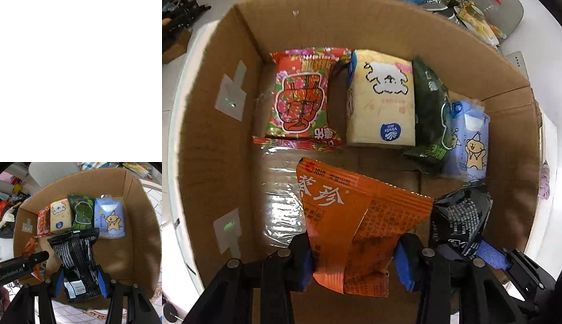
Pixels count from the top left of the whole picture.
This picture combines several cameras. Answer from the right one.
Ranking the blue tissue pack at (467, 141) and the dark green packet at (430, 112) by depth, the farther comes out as the blue tissue pack.
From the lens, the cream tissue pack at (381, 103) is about 14.6 centimetres away.
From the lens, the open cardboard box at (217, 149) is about 10.0 centimetres away.
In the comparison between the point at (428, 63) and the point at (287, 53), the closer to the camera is the point at (287, 53).
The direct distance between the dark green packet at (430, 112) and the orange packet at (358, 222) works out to 12.8 centimetres.
